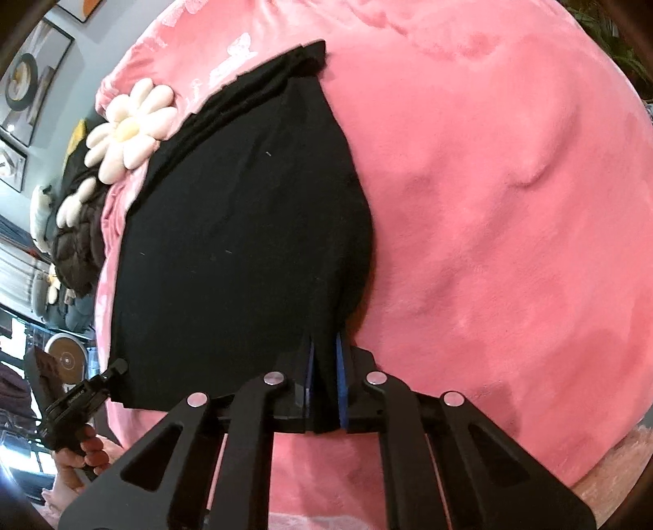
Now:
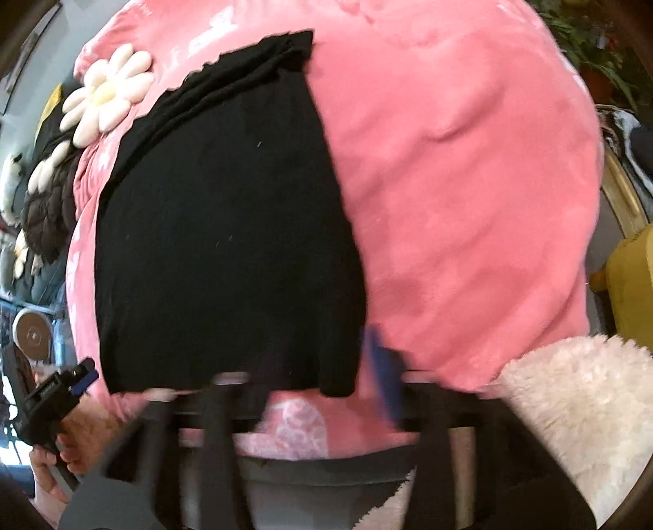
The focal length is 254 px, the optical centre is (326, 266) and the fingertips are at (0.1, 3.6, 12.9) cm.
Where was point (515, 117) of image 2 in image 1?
[594, 143]
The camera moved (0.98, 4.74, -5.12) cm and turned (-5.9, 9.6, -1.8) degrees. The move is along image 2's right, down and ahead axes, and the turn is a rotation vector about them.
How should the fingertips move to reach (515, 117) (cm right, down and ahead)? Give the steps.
Match in image 1: (594, 143)
Lens distortion: too large to triangulate
Depth ≈ 16.3 cm
Right of the camera ≈ 18.6 cm
Down from the camera ≈ -14.6 cm
From the fingertips = (right, down, depth) − fingertips = (18.6, -14.6, 16.3) − (0.1, 3.6, 12.9) = (18.5, -18.2, 3.4) cm
Between the fingers? no
